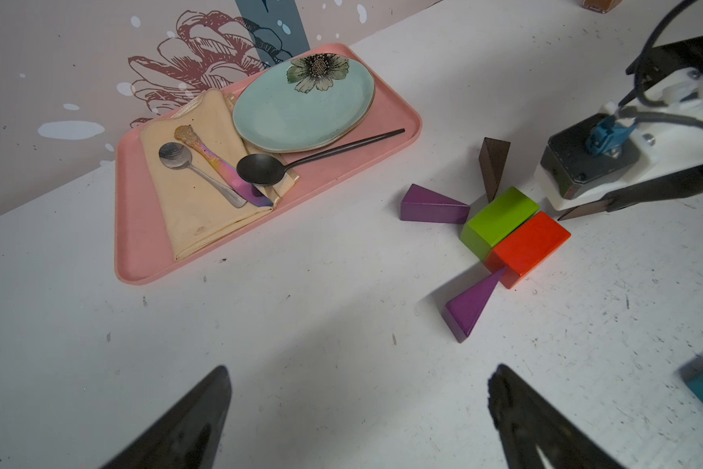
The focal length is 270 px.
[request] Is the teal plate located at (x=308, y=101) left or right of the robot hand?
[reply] left
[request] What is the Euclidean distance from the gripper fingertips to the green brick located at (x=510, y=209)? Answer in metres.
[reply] 0.206 metres
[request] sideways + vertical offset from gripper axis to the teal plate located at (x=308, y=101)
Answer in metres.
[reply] left 0.072 metres, up 0.059 metres
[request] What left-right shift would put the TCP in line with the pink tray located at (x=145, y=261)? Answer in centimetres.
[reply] left 23.4 centimetres
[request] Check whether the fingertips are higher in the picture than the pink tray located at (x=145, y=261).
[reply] no
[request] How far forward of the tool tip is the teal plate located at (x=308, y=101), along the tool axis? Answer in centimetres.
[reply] 36.2 centimetres
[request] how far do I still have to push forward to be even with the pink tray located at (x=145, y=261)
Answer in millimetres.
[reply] 184 millimetres
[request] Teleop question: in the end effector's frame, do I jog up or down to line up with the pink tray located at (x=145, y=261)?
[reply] down
